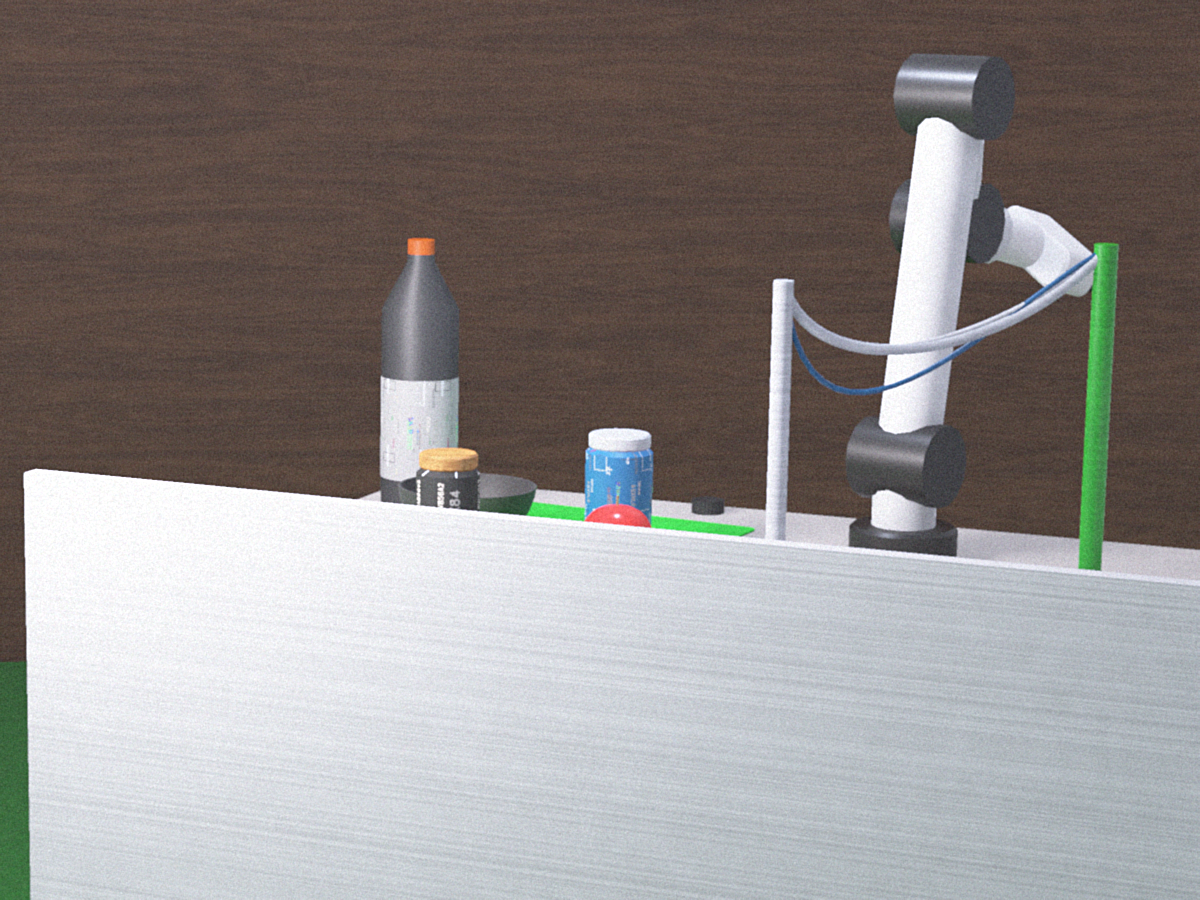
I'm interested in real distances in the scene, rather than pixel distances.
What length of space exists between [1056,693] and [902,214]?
0.928m

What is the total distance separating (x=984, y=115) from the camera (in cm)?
289.8

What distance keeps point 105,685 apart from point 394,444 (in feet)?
2.084

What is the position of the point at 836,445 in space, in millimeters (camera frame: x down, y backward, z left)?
(-9, -5683, -488)

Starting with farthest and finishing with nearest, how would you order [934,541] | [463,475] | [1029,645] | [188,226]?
[188,226], [934,541], [463,475], [1029,645]

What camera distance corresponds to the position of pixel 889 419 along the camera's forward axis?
2928mm

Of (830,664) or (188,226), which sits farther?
(188,226)

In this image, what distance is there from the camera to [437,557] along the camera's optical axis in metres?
2.433

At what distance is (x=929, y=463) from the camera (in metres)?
2.897

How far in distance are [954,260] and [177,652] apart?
3.068 feet

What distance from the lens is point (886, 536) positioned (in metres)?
2.912

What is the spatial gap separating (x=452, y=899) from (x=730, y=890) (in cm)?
26.6

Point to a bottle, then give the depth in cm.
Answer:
(417, 368), 310.2 cm

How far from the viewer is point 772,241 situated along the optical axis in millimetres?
5589

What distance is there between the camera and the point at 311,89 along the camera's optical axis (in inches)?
212.38

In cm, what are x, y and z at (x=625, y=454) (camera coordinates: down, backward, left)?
(0.5, -289.9, -2.7)

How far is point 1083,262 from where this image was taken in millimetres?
2625

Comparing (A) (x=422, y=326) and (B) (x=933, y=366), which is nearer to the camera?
(B) (x=933, y=366)
